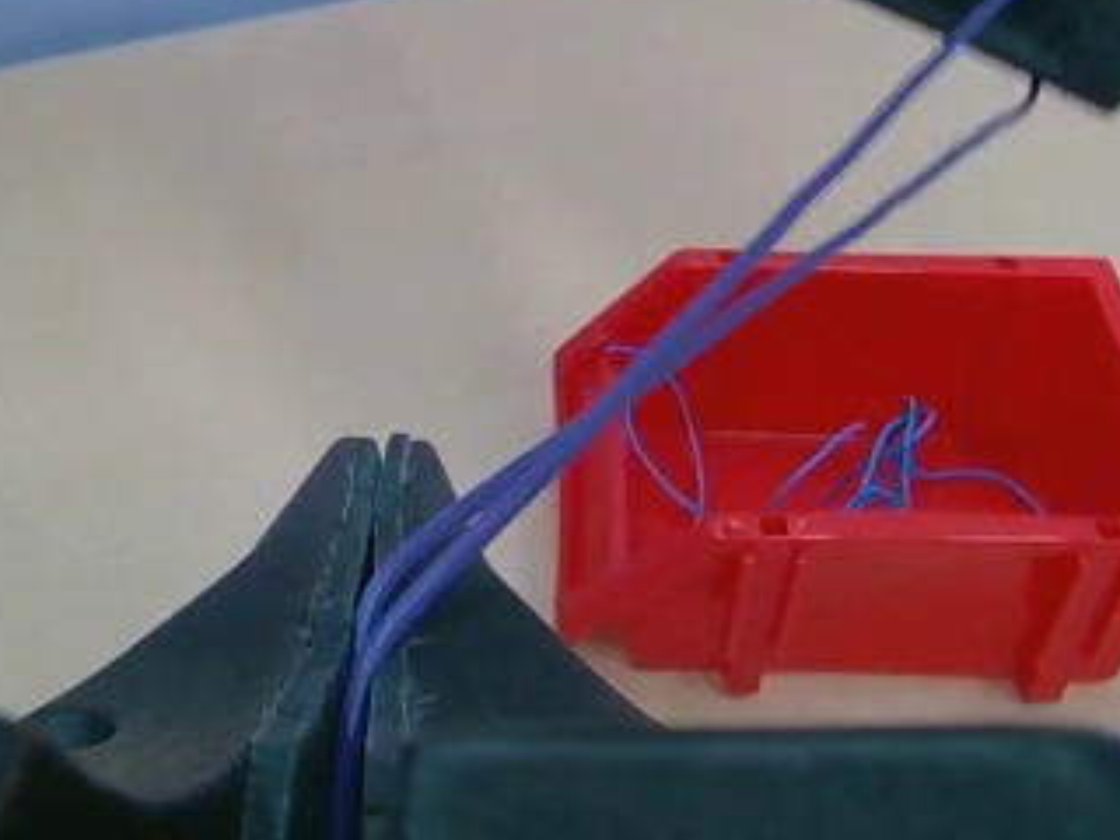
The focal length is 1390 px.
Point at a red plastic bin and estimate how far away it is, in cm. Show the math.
Pixel: (1034, 369)
Endpoints: (897, 674), (906, 258)
Span in pixels = √((906 - 897)² + (674 - 258)²) = 416 px
Real span ≈ 13.1 cm
Depth = focal length × real span / span in pixels = 1390 × 13.1 / 416 = 43.8 cm
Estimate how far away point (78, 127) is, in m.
0.648
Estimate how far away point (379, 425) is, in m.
0.503
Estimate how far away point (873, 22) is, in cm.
71.0
